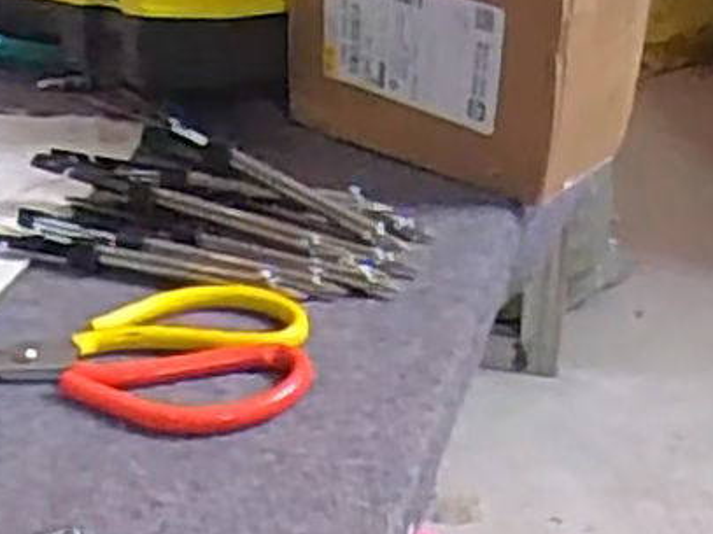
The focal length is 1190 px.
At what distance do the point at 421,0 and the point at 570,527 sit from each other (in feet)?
2.754

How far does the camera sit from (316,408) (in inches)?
20.08

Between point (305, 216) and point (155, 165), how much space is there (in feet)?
0.309

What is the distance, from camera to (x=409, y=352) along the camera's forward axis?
0.551 m

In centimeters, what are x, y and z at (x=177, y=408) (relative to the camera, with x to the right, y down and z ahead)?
(-7.5, 5.8, 49.4)

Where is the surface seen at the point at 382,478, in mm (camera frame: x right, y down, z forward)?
(9, 82, 473)

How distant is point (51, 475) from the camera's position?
18.52 inches

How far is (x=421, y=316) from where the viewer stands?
0.580 meters

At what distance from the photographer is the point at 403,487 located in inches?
18.55

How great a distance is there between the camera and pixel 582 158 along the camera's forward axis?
0.692 m

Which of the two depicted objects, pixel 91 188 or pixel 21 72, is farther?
pixel 21 72

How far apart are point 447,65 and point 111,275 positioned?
229 mm

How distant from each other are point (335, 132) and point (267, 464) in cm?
32.6

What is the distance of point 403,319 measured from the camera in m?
0.579

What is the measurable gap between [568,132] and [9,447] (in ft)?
1.153

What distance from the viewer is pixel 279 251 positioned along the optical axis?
0.607 metres

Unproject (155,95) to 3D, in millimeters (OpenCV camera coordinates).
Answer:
(-127, -108, 735)

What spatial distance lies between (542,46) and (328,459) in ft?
0.903

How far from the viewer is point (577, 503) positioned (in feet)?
4.576
